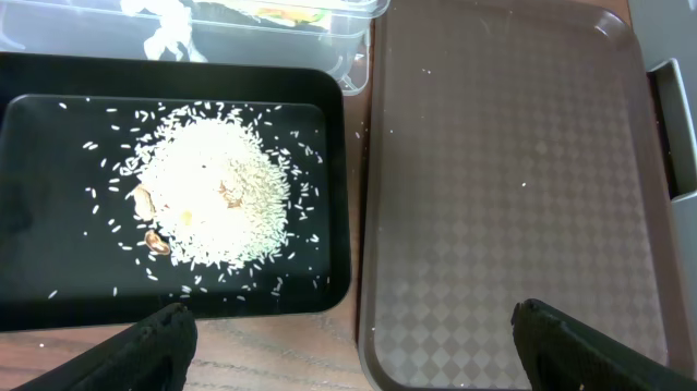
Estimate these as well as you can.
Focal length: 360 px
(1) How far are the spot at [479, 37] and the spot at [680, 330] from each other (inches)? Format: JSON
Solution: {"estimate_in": 13.2}
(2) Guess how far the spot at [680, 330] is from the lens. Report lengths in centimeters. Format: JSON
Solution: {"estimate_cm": 31.4}
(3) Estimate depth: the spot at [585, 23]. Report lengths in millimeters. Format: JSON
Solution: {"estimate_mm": 398}
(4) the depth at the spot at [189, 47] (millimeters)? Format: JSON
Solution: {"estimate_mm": 277}
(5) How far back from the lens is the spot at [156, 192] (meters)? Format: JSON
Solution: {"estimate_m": 0.277}
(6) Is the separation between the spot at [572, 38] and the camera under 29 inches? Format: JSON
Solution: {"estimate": true}
